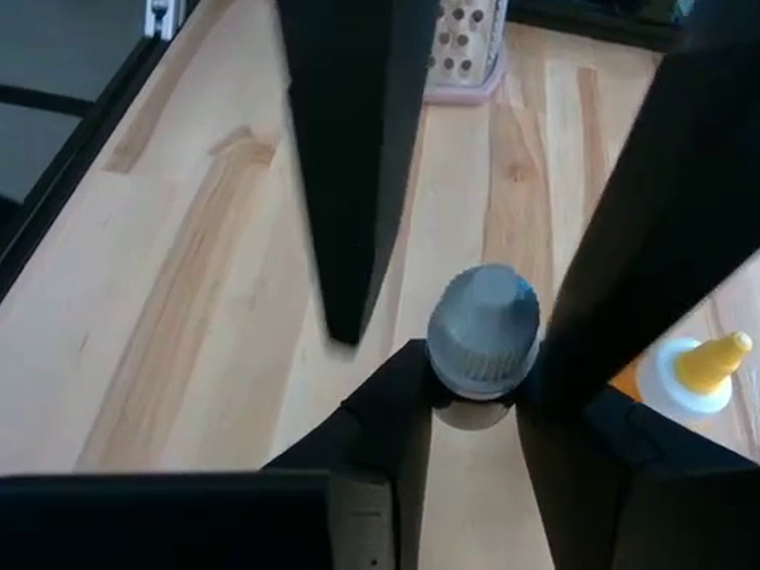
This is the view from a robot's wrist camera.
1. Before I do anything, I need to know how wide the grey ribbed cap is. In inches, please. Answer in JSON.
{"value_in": 0.6}
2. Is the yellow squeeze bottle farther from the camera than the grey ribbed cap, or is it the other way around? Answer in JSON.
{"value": "yellow squeeze bottle"}
